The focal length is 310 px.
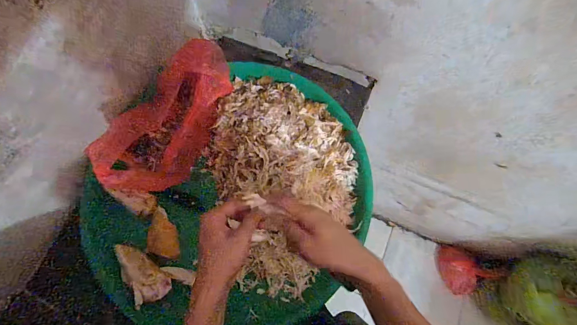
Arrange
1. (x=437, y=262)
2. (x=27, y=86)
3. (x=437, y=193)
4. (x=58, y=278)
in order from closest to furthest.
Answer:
(x=27, y=86) → (x=58, y=278) → (x=437, y=193) → (x=437, y=262)

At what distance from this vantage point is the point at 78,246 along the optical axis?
620mm

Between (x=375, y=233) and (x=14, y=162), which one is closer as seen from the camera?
(x=14, y=162)

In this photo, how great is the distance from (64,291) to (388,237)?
145.6cm

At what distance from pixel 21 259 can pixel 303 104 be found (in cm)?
62.8

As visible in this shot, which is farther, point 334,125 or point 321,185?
point 334,125

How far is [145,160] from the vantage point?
677 mm

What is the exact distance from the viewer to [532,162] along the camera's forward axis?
2.749 ft

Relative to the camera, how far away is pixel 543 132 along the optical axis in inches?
28.99

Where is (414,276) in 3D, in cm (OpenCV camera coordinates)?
(67.7, 61.0, 165.2)

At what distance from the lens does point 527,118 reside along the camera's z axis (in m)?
0.73

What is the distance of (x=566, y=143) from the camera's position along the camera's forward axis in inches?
29.87

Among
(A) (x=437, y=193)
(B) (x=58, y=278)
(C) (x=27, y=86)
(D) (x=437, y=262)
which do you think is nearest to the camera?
(C) (x=27, y=86)

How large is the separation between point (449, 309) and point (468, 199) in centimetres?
77.1

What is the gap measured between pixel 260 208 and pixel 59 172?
0.47 m

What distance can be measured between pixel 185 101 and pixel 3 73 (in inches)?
11.75

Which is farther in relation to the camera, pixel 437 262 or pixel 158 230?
pixel 437 262

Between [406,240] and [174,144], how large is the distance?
1.36 meters

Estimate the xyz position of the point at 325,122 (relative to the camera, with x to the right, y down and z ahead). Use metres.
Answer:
(0.083, -0.088, 0.682)

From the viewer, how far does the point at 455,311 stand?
1519 mm

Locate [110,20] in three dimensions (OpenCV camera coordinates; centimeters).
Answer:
(-36.2, -28.8, 62.5)

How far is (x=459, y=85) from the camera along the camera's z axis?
67.3 centimetres

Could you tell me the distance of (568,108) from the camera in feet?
2.16
